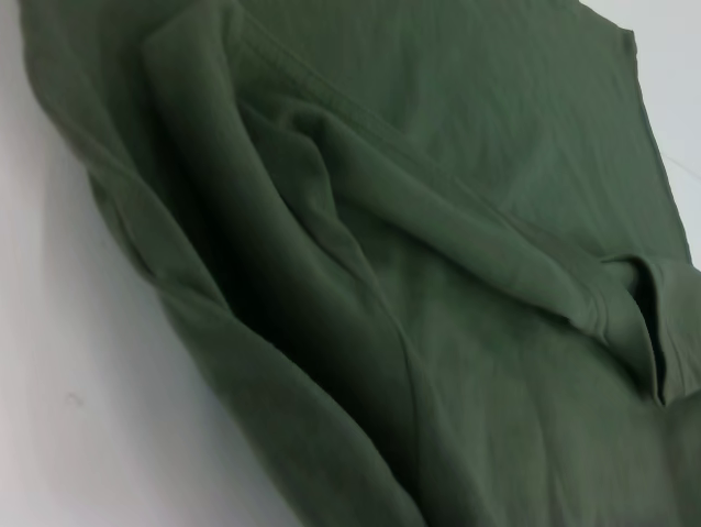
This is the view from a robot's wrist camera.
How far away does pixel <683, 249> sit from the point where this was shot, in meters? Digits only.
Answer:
0.522
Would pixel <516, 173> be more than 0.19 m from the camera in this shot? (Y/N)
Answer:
Y
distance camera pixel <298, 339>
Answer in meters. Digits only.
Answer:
0.234
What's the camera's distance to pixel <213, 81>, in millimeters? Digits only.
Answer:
232
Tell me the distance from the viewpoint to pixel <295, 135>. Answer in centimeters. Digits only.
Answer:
26.0
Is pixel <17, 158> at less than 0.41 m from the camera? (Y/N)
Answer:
Y
